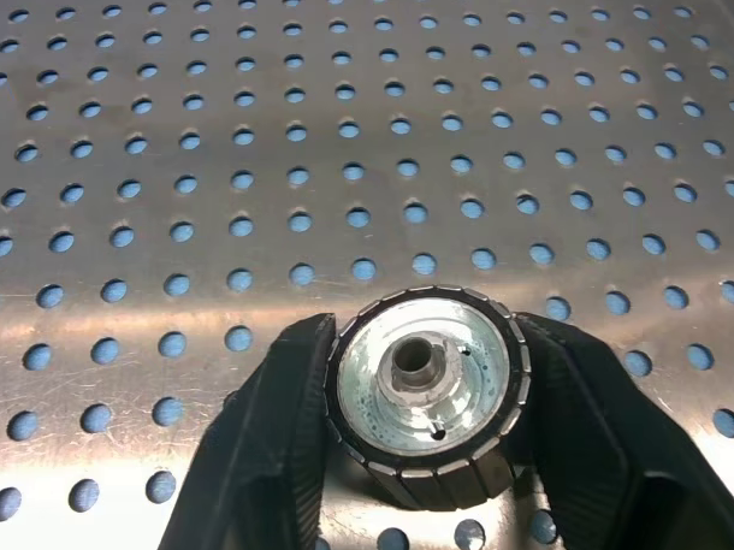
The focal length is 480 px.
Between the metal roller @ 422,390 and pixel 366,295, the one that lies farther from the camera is pixel 366,295.
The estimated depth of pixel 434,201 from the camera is 14.1 centimetres.
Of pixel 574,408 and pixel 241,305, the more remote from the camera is pixel 241,305.
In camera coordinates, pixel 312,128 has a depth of 15.3 centimetres.
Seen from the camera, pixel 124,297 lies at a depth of 12.3 centimetres.
